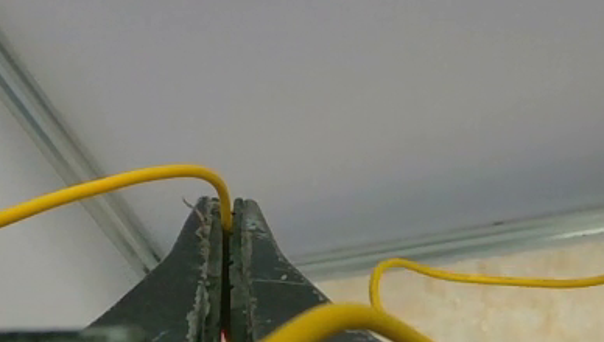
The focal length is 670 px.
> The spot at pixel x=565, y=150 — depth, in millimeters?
686 millimeters
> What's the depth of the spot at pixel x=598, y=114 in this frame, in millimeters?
653 millimeters
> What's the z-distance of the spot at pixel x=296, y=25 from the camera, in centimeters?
61.3 centimeters
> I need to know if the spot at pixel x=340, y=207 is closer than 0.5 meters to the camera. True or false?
False
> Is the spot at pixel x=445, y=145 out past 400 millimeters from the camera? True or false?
True
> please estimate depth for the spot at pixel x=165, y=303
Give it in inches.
3.4 inches
